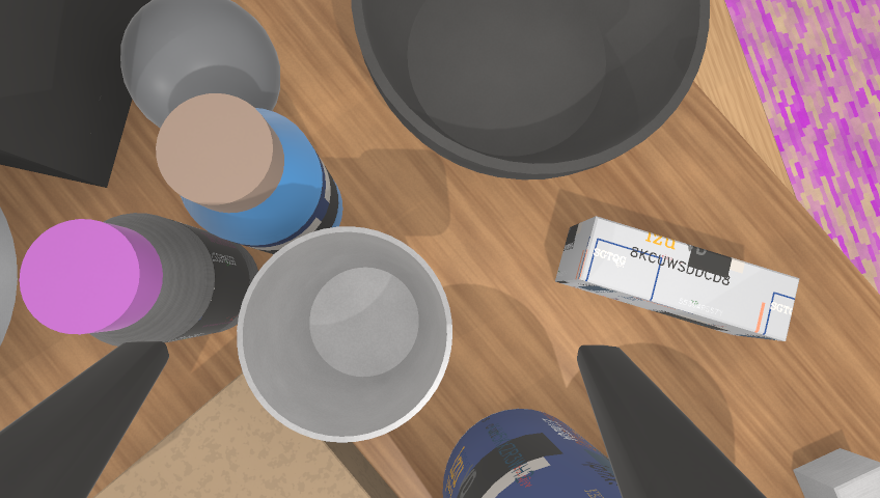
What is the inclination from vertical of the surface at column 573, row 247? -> 0 degrees
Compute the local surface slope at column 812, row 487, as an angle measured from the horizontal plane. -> 90 degrees
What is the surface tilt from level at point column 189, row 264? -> 66 degrees
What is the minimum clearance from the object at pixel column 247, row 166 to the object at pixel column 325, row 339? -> 5 millimetres
